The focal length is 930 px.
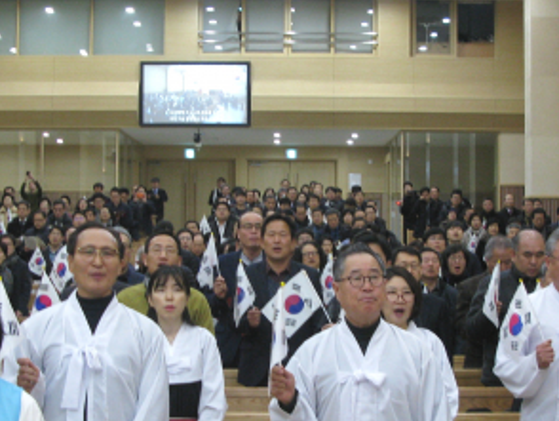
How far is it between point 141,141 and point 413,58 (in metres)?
7.39

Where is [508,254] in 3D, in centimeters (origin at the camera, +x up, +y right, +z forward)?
(-29, 151, 617)

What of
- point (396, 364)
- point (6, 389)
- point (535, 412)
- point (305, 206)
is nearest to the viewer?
point (6, 389)

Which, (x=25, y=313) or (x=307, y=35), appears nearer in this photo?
(x=25, y=313)

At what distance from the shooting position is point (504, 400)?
5.66 meters

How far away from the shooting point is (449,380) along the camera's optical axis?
4099mm

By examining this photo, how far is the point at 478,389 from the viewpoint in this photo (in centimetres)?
566

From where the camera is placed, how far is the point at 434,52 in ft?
71.3

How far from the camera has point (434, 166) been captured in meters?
22.0

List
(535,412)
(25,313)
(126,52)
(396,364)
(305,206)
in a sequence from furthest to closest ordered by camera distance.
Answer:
1. (126,52)
2. (305,206)
3. (25,313)
4. (535,412)
5. (396,364)

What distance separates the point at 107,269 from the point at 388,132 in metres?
19.6

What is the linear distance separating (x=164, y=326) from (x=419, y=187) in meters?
17.8

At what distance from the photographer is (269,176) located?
1005 inches

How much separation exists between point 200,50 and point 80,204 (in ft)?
23.0

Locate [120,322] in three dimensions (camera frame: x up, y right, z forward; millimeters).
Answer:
(-411, -583, 3416)

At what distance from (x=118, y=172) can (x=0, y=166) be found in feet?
9.29

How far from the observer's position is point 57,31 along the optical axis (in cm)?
2186

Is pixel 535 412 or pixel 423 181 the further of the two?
pixel 423 181

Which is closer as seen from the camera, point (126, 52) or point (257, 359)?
point (257, 359)

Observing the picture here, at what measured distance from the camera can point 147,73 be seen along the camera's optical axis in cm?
2115

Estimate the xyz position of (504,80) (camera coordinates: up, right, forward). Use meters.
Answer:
(3.00, 5.21, 21.63)

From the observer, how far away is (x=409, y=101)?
70.7 ft

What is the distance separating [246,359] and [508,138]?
16792 mm
